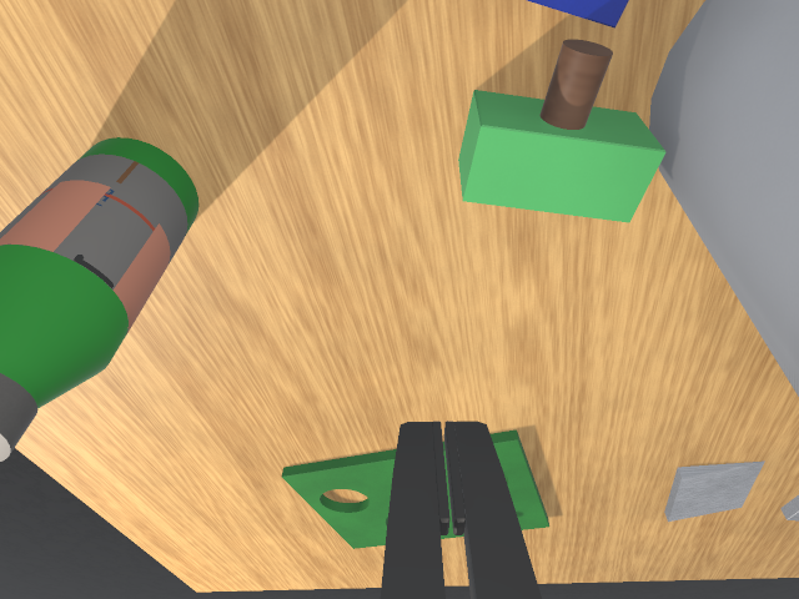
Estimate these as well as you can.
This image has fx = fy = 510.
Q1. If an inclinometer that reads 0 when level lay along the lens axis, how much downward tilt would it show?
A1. ~48°

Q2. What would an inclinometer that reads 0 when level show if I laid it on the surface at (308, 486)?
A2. ~0°

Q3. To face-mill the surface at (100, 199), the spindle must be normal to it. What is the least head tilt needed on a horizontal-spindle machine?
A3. ~0°

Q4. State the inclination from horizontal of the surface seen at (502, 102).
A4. ~90°

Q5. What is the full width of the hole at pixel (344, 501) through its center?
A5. ~3.9 cm

